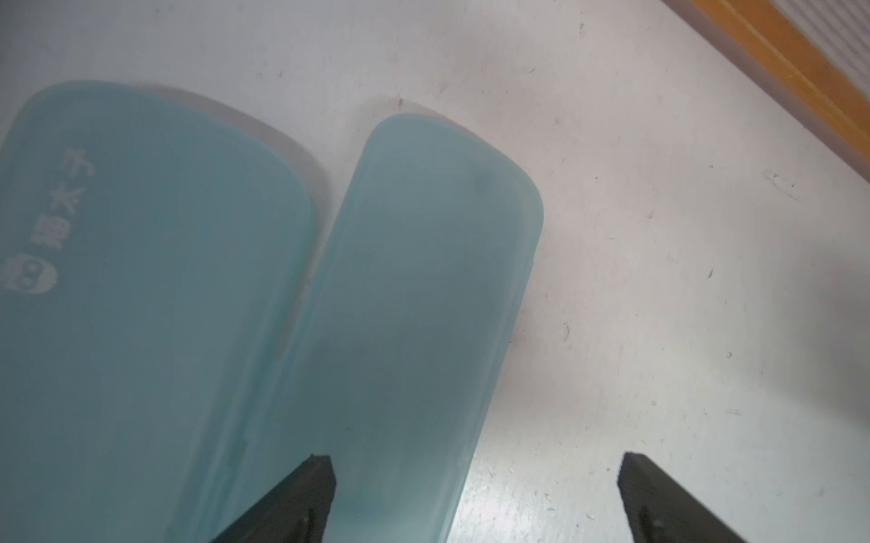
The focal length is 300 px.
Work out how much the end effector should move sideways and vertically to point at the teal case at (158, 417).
10.0cm to the left, 0.8cm up
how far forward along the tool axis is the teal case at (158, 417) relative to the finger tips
0.9cm
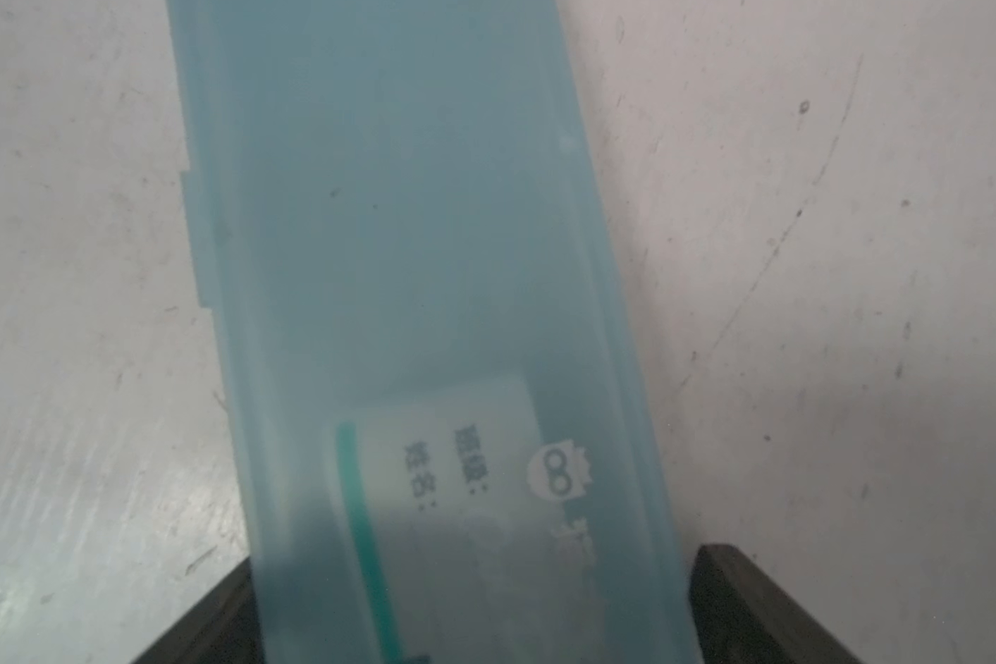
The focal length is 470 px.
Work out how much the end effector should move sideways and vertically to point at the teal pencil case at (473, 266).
0.1cm to the left, 4.9cm up
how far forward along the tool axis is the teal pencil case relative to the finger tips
2.7cm
